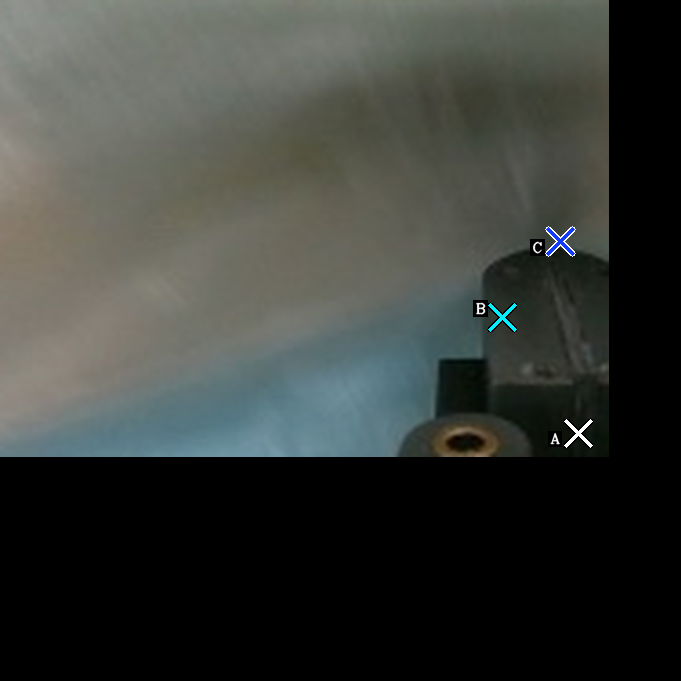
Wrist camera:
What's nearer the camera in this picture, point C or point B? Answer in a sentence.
Looking at point C and point B, the camera sits closer to point B.
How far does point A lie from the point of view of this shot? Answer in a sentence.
In this image, the depth of point A is roughly 3 inches.
